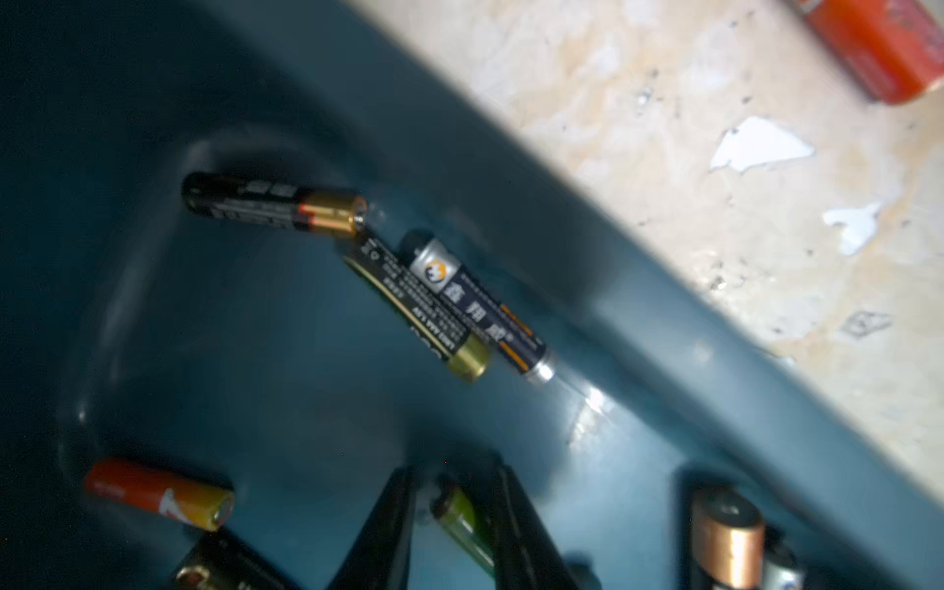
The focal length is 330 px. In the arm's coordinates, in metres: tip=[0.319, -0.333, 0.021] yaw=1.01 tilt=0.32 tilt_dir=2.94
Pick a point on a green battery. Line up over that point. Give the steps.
Green battery: pixel (457, 517)
Spot straight below the gripper: (460, 482)
Error right in the image ≈ 0.000 m
Error up in the image ≈ -0.007 m
Image right, in the arm's axes = (cos(yaw), sin(yaw)) = (cos(1.01), sin(1.01)) = (0.532, 0.847)
Image up, in the arm's axes = (-sin(yaw), cos(yaw)) = (-0.847, 0.532)
Move = error right · image right + error up · image up = 0.000 · (0.532, 0.847) + (-0.007) · (-0.847, 0.532) = (0.006, -0.004) m
New position = tip + move = (0.319, -0.333) + (0.006, -0.004) = (0.325, -0.337) m
Distance to move = √(0.006² + (-0.004)²) = 0.007 m
Lined up before the move (within 0.02 m)? 0.007 < 0.02, so yes
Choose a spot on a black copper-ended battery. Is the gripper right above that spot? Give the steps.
Black copper-ended battery: pixel (270, 203)
Spot straight below the gripper: (460, 482)
Error right in the image ≈ -0.046 m
Error up in the image ≈ 0.073 m
Image right, in the arm's axes = (cos(yaw), sin(yaw)) = (cos(1.01), sin(1.01)) = (0.532, 0.847)
Image up, in the arm's axes = (-sin(yaw), cos(yaw)) = (-0.847, 0.532)
Move = error right · image right + error up · image up = -0.046 · (0.532, 0.847) + 0.073 · (-0.847, 0.532) = (-0.086, 0.000) m
New position = tip + move = (0.319, -0.333) + (-0.086, 0.000) = (0.233, -0.333) m
Distance to move = √((-0.086)² + 0.000²) = 0.086 m
Lined up (within 0.02 m)? 0.086 ≥ 0.02, so no
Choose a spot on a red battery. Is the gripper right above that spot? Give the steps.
Red battery: pixel (194, 502)
Spot straight below the gripper: (460, 482)
Error right in the image ≈ -0.080 m
Error up in the image ≈ -0.009 m
Image right, in the arm's axes = (cos(yaw), sin(yaw)) = (cos(1.01), sin(1.01)) = (0.532, 0.847)
Image up, in the arm's axes = (-sin(yaw), cos(yaw)) = (-0.847, 0.532)
Move = error right · image right + error up · image up = -0.080 · (0.532, 0.847) + (-0.009) · (-0.847, 0.532) = (-0.035, -0.073) m
New position = tip + move = (0.319, -0.333) + (-0.035, -0.073) = (0.284, -0.406) m
Distance to move = √((-0.035)² + (-0.073)²) = 0.081 m
Lined up (within 0.02 m)? 0.081 ≥ 0.02, so no
